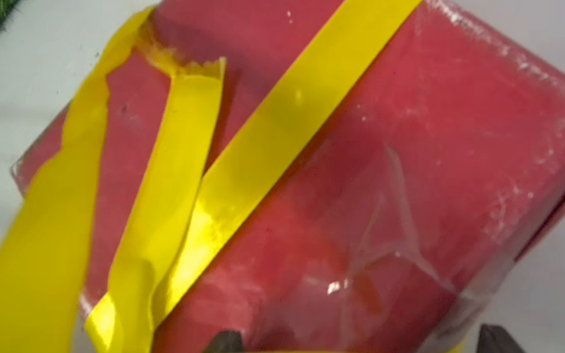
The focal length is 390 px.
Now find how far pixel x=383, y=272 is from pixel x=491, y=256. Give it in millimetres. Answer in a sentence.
distance from pixel x=491, y=256 to pixel x=383, y=272 is roughly 24 millimetres
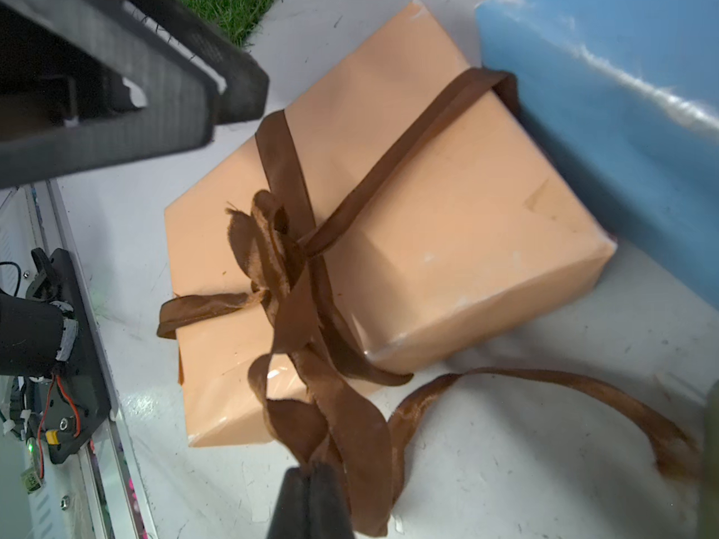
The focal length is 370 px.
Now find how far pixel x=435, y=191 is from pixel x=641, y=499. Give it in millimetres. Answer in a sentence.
distance from pixel x=641, y=499 to pixel x=435, y=191 is roughly 126 millimetres
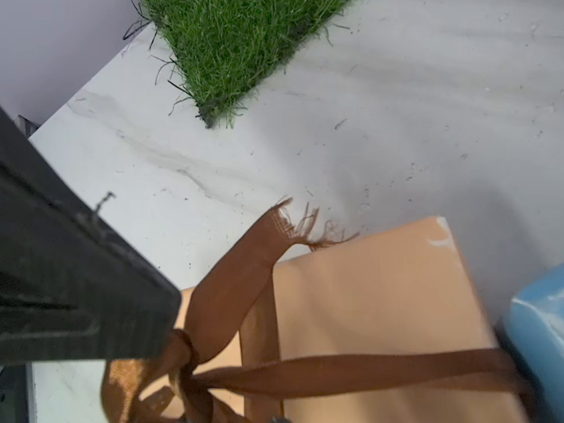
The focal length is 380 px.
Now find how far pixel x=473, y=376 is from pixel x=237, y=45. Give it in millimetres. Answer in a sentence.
distance from pixel x=237, y=45 to pixel x=473, y=376 is roughly 293 millimetres
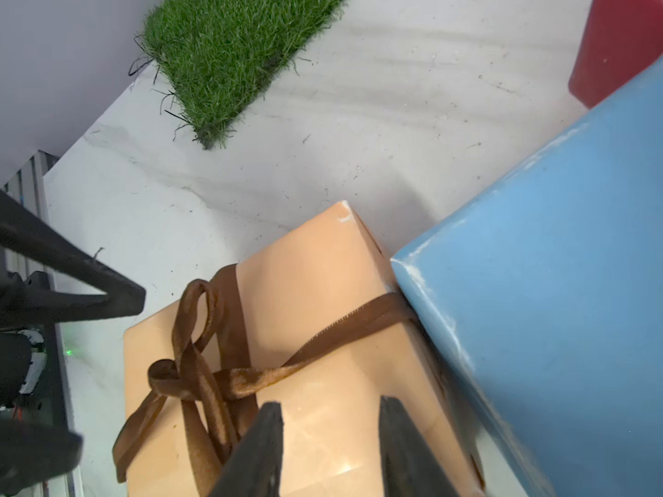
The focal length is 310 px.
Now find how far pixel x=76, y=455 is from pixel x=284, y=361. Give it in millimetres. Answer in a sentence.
distance from pixel x=284, y=361 to pixel x=76, y=455 is roughly 79 millimetres
